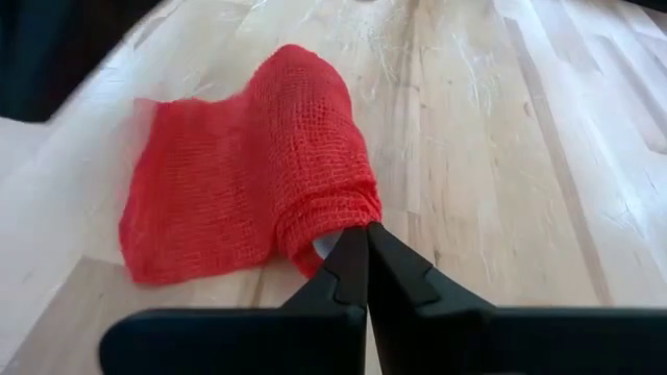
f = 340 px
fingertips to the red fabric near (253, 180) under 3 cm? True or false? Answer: False
